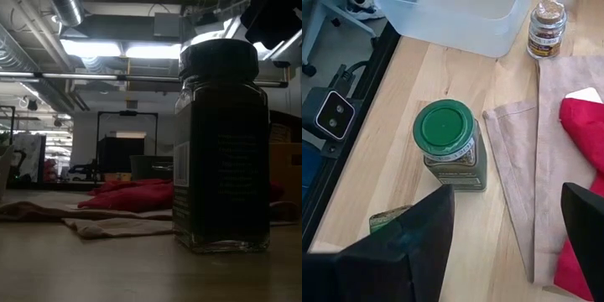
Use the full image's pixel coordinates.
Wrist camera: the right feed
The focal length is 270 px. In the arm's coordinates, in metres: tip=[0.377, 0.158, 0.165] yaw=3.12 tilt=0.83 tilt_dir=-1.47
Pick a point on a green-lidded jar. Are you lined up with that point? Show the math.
Green-lidded jar: pixel (448, 133)
Going straight down, the gripper lands at: (516, 248)
Error right in the picture: about -0.041 m
Error up in the picture: about 0.063 m
Picture right, in the arm's axes = (cos(yaw), sin(yaw)) = (cos(3.12), sin(3.12)) = (-1.000, 0.022)
Picture up, in the arm's axes = (-sin(yaw), cos(yaw)) = (-0.022, -1.000)
Move = error right * picture right + error up * picture up = -0.041 * (-1.000, 0.022) + 0.063 * (-0.022, -1.000) = (0.040, -0.064) m
Target = tip + move = (0.377, 0.158) + (0.040, -0.064) = (0.417, 0.094) m
Length of the move = sqrt(0.040^2 + (-0.064)^2) = 0.075 m
Lined up (within 0.02 m)? 0.075 >= 0.02, so no
